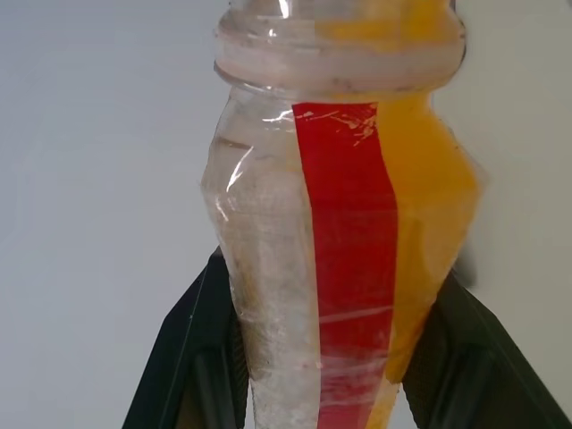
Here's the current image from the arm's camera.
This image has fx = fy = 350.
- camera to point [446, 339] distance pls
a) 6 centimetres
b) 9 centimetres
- a
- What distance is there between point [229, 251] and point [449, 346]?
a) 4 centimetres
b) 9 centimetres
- a
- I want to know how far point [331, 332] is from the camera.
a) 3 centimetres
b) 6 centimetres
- b
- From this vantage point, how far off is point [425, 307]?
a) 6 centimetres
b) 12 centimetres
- a
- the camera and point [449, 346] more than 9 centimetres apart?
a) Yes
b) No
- b
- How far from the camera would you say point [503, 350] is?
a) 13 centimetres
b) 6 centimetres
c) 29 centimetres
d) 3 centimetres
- b
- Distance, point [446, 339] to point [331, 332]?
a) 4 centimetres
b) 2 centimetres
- b
